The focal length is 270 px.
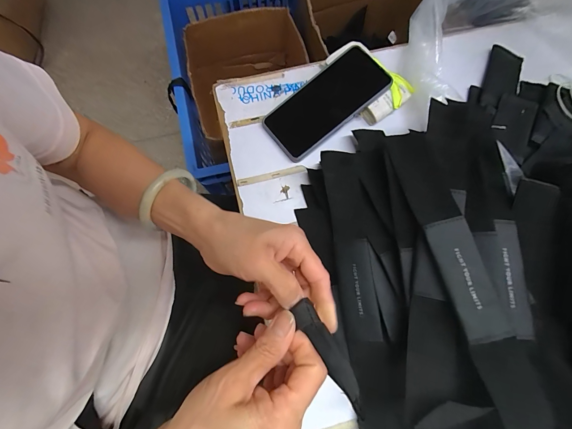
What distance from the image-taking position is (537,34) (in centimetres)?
41.6

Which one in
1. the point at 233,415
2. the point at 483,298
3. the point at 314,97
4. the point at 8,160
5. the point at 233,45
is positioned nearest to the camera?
the point at 233,415

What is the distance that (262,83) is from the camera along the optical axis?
39.0cm

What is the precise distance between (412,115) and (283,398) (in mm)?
359

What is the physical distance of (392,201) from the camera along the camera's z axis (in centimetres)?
28.4

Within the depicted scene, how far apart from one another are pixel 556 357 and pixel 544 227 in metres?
0.117

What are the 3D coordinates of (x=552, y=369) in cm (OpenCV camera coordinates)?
(24.2, 14.1, 24.8)

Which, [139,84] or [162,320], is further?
[139,84]

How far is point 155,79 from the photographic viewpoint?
49.12 inches

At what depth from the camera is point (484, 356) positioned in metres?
0.223

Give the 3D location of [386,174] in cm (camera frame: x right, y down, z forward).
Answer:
(10.6, -4.2, 28.7)

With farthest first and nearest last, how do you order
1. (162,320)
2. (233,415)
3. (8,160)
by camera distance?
(162,320)
(8,160)
(233,415)

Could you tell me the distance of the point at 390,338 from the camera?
0.280m

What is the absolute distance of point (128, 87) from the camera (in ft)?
4.230

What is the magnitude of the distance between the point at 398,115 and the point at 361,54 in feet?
0.308

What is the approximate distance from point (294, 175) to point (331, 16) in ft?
3.079

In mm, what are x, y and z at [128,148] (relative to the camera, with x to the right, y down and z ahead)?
(-168, -71, 292)

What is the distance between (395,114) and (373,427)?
371mm

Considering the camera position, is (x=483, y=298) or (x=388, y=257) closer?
(x=483, y=298)

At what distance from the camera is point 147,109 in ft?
4.148

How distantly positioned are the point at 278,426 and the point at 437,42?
46.6 centimetres

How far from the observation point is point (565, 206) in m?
0.248

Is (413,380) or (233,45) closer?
(413,380)
